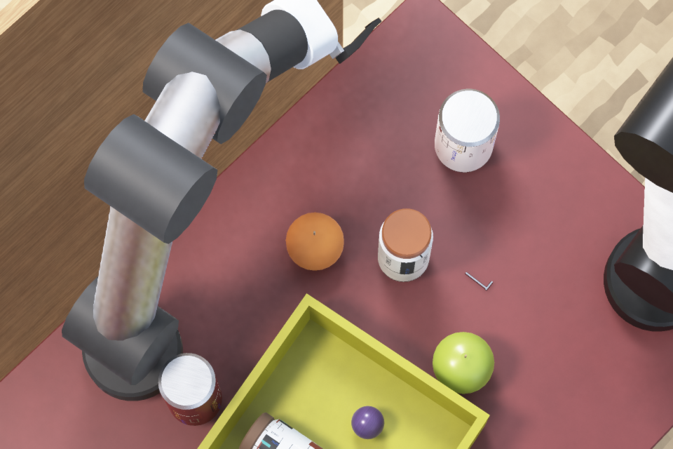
Looking at the picture, what's the actual width of the ball at column 367, row 422 in m? Tell me briefly.
About 0.04 m across.
How wide is the can at column 190, row 389, so I know how far to open the claw in m? Tell me briefly.
About 0.06 m.
Tell me if the jar at column 404, row 245 is wider than 0.1 m.
no
